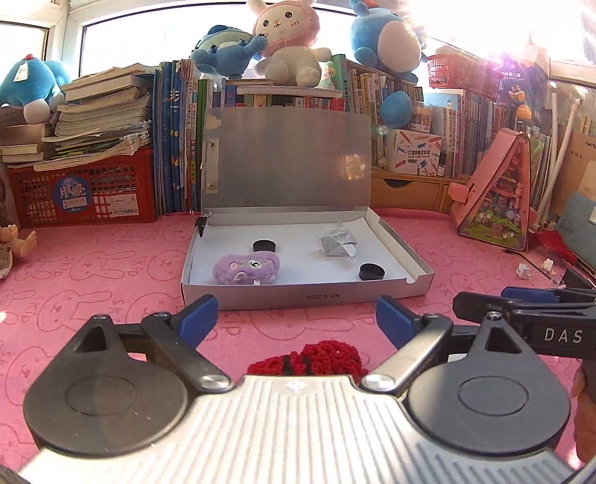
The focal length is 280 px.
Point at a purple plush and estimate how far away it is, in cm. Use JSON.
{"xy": [257, 267], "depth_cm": 30.2}
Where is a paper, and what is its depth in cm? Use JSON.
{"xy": [338, 241], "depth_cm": 39.0}
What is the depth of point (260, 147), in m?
0.484
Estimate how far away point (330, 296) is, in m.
0.296
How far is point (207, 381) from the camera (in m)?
0.060
